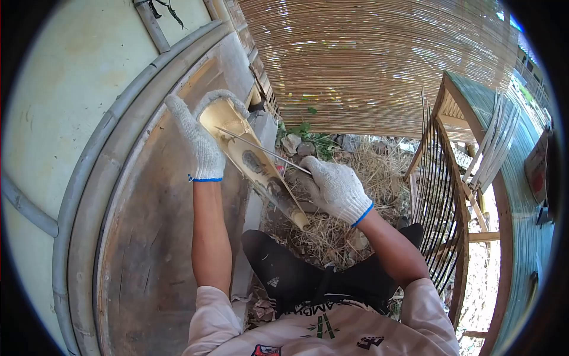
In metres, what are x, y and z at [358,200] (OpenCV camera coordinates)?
(0.133, 0.043, 0.295)

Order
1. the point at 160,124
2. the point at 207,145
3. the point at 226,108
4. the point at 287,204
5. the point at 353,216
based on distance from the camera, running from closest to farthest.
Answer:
the point at 207,145 → the point at 226,108 → the point at 353,216 → the point at 160,124 → the point at 287,204

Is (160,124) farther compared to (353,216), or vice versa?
(160,124)

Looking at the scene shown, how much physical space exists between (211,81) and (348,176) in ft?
2.122

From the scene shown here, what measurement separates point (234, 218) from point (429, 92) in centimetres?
123.3

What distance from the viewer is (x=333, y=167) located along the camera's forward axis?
12.15 inches

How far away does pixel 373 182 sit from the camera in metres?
1.111

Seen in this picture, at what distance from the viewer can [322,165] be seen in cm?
31.2

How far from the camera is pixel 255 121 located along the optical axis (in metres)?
1.234

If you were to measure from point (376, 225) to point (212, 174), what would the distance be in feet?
0.942

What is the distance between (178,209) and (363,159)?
1.185 metres

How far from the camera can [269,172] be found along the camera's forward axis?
48.0cm

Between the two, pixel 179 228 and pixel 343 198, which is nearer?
pixel 343 198

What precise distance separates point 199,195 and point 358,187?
272mm

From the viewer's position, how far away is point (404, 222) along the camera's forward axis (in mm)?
880

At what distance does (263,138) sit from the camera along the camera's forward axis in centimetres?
112.8

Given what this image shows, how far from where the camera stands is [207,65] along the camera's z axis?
0.610 meters

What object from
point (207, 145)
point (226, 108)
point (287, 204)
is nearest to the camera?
point (207, 145)

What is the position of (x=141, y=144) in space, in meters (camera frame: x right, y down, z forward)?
(-0.369, -0.082, 0.368)

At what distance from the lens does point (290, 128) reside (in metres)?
1.395

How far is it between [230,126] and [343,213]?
245mm

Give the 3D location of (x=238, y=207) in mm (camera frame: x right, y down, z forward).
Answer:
(-210, 155, 847)
